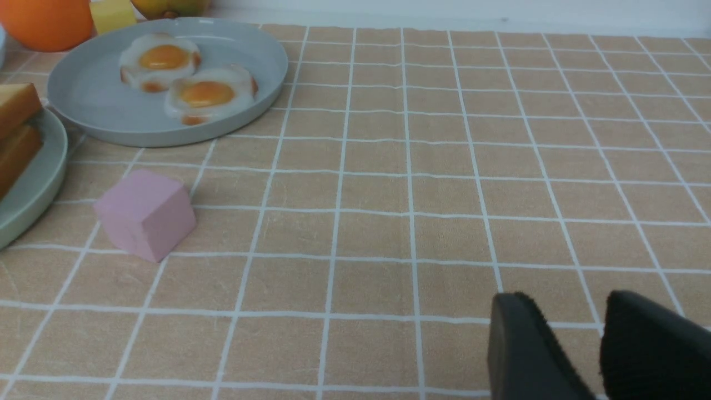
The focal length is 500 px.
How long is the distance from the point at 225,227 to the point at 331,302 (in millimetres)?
87

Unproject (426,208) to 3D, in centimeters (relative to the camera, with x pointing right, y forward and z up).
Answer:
(3.9, 32.7, 0.0)

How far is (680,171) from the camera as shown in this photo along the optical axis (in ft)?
1.186

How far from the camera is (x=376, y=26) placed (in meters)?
0.525

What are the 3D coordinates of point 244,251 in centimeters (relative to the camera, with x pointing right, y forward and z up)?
(-7.2, 29.7, -2.5)

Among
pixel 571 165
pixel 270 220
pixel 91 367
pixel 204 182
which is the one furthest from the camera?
pixel 571 165

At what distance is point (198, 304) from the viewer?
0.270 m

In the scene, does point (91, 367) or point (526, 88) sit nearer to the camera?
point (91, 367)

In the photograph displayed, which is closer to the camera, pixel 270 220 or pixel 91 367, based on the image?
pixel 91 367

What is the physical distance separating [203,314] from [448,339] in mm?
128

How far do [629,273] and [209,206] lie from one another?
257 millimetres

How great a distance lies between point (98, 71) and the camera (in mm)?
430

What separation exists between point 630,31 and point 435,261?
1.301ft

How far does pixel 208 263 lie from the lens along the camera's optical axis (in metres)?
0.290

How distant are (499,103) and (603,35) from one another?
19.1cm

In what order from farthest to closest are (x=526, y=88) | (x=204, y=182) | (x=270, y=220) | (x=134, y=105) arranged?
(x=526, y=88) > (x=134, y=105) > (x=204, y=182) > (x=270, y=220)

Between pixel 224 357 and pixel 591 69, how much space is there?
1.338ft

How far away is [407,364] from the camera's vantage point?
0.812ft

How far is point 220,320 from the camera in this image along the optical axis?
26.3 centimetres

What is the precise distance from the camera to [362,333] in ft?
0.850

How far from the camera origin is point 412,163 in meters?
0.361

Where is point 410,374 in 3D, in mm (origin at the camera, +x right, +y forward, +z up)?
(21, 244, -80)
